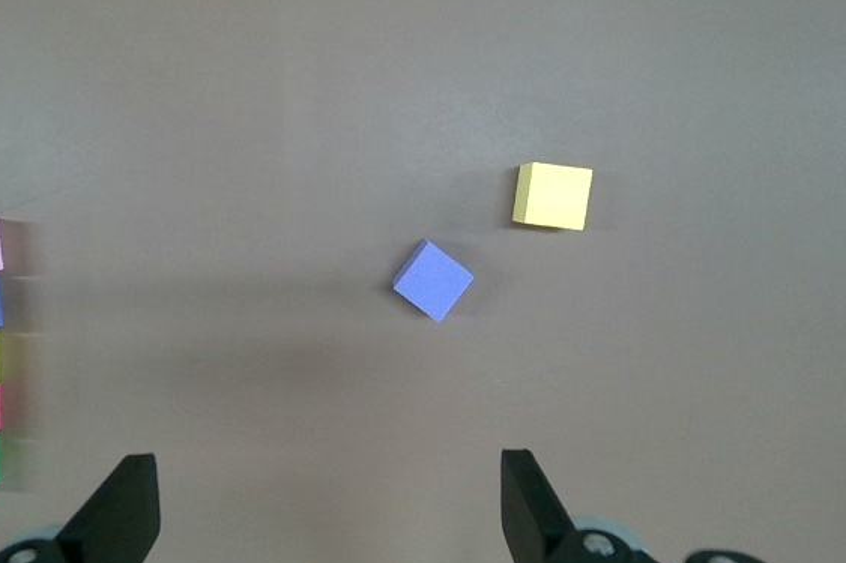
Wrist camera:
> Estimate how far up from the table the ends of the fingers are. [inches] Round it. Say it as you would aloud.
Nineteen inches.
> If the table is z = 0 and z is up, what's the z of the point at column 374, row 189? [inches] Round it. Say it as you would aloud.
Zero inches.
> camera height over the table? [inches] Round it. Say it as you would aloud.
Twenty-six inches.
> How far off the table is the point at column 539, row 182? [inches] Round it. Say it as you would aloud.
Two inches.
